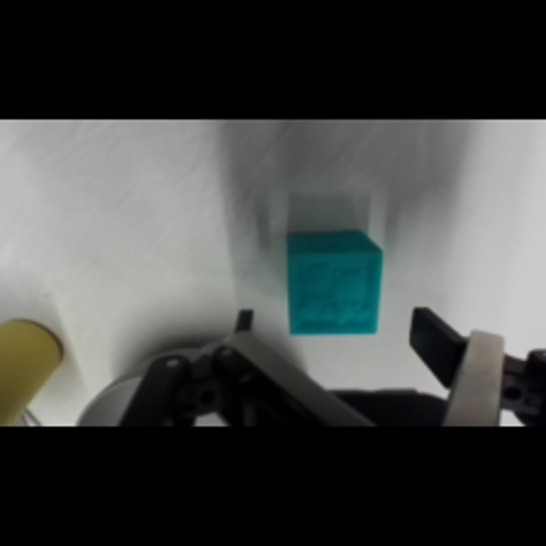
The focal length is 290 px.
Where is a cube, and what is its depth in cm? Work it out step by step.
Location: (335, 279)
Edge pixels: (288, 283), (379, 283)
Apparent span = 379 - 288 = 91 px
Real span ≈ 5.2 cm
Depth = focal length * real span / apparent span = 290 * 5.2 / 91 = 16.6 cm
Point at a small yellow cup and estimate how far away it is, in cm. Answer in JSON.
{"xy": [30, 354], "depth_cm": 22.3}
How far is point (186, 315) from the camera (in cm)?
23.8
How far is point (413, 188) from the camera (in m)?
0.200
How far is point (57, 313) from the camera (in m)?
0.242
